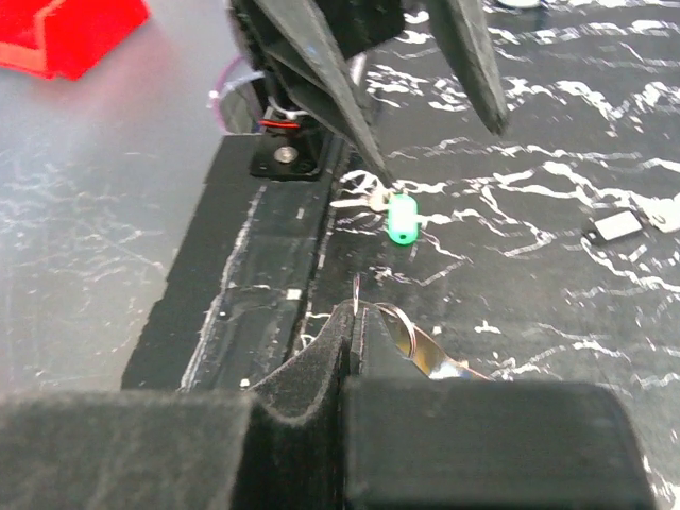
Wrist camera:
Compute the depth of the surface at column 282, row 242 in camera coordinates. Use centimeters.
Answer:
39
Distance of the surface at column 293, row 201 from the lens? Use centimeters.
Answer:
42
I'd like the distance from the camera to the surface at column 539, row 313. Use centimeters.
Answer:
31
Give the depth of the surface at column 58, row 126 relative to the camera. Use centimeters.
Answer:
55
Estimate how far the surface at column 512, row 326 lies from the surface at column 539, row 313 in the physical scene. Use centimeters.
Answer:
2
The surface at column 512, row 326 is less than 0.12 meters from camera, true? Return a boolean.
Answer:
false
